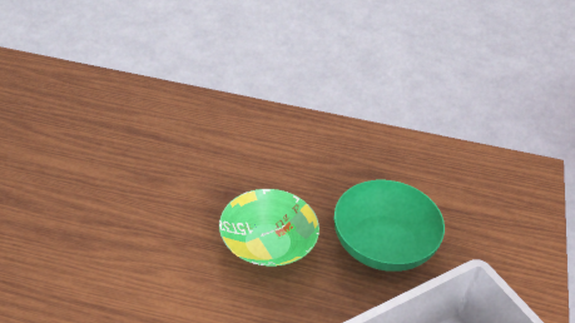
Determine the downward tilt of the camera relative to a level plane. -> 45 degrees
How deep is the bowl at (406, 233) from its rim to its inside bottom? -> 0.030 meters
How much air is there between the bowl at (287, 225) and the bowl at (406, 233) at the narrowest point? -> 0.015 meters
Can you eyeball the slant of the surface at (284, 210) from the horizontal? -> 44 degrees
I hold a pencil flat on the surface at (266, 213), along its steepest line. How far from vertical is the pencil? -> 47 degrees
